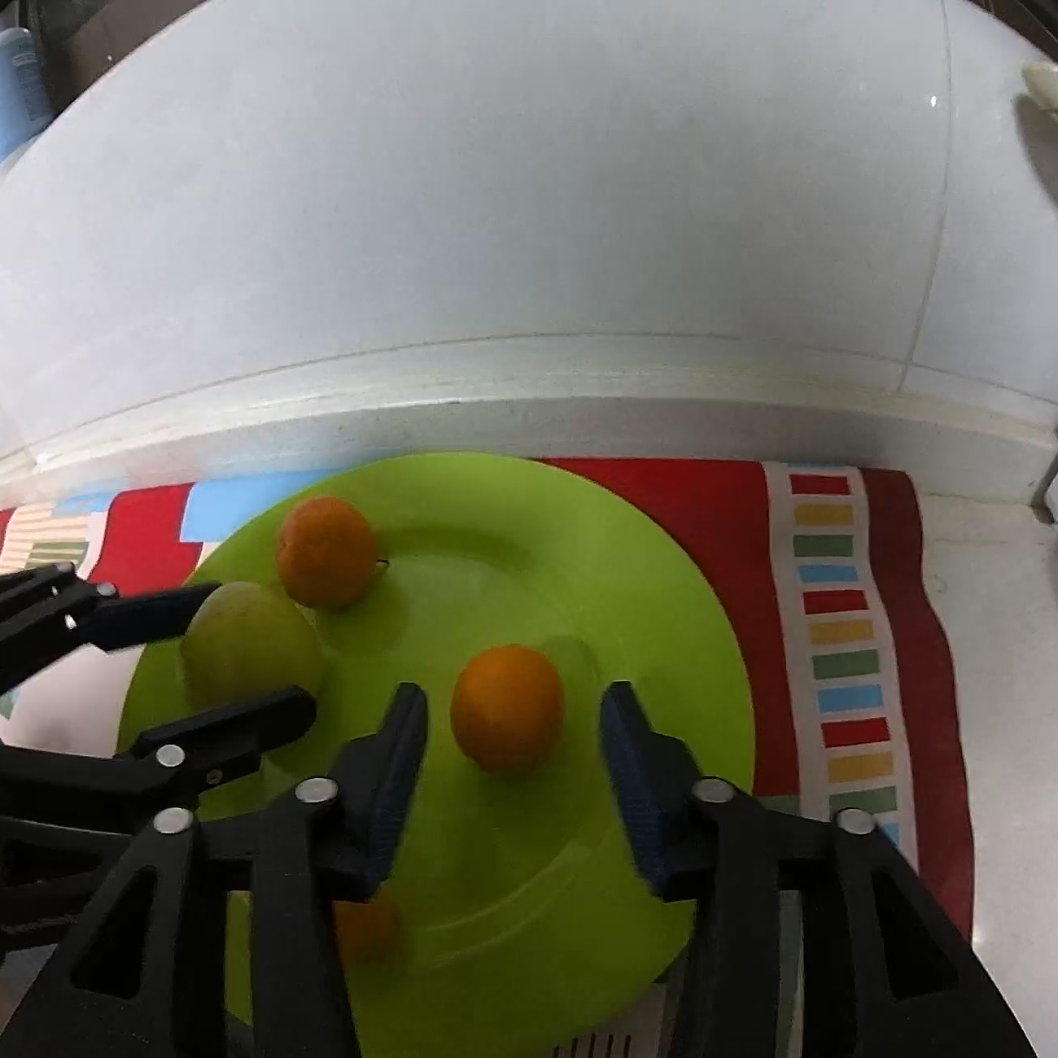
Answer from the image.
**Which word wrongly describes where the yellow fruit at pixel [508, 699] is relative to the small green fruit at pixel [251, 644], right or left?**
Left

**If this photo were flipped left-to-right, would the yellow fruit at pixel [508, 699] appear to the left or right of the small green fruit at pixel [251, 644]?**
Left

